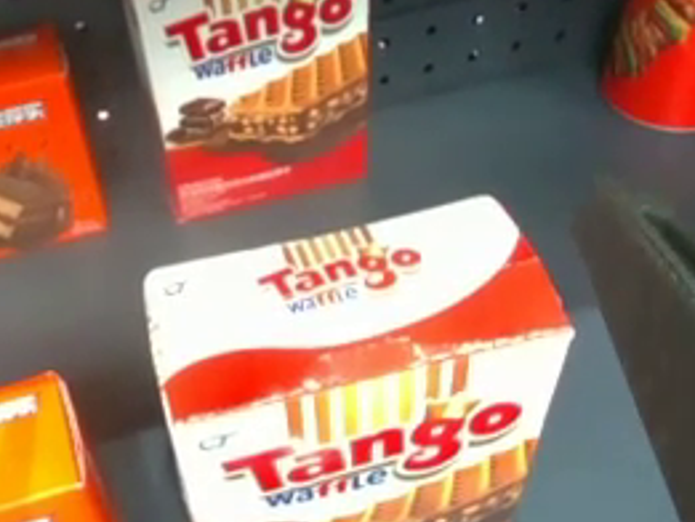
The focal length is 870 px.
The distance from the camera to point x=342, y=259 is 0.230 meters.
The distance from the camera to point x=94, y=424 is 0.354 meters.
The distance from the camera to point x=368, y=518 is 0.264 meters.
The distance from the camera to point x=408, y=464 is 0.247 meters.
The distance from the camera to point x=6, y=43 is 0.365 meters.
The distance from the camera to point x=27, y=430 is 0.236 meters.
